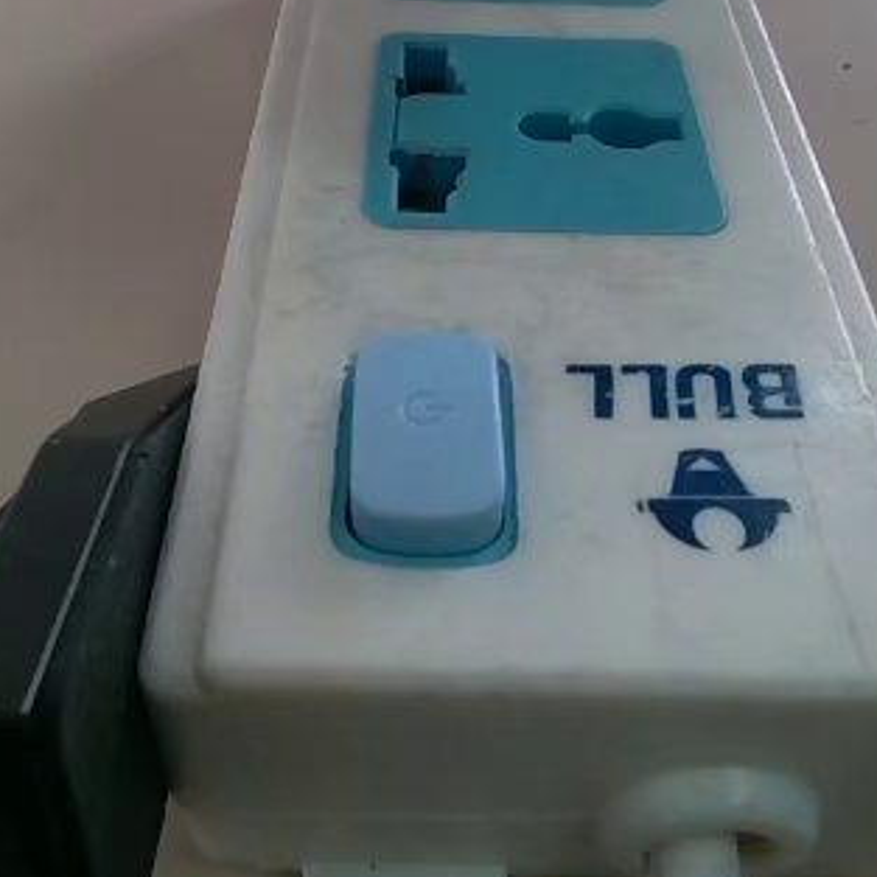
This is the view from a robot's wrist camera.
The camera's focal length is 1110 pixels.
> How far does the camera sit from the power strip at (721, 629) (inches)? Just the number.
2.7
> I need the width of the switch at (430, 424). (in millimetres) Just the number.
11
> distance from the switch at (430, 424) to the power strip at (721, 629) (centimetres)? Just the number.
2.4
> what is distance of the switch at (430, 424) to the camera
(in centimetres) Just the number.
8.0
